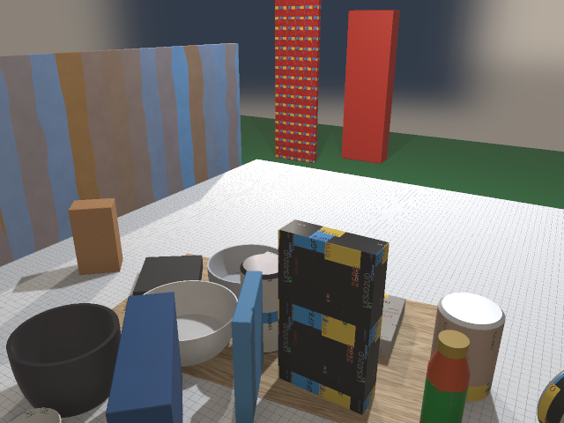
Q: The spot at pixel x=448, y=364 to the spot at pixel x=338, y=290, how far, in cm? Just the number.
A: 13.0
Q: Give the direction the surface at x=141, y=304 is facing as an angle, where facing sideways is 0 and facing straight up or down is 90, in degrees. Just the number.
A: 90
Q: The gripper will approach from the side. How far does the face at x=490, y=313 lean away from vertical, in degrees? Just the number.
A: 90
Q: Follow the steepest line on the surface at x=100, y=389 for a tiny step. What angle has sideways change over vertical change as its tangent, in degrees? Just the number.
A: 12
